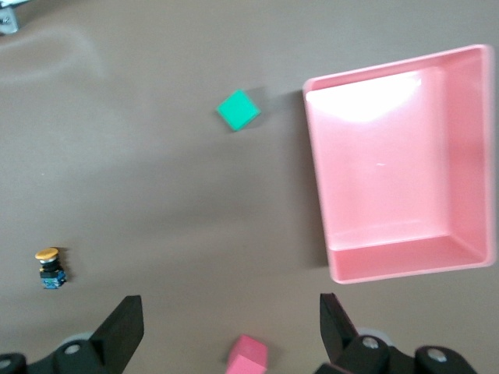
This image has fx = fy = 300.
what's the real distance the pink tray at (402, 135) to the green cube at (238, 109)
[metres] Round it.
0.28
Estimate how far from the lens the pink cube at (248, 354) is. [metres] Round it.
0.60
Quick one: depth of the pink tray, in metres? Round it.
0.51
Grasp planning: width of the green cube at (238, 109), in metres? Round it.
0.05
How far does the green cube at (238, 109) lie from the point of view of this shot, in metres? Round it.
0.48
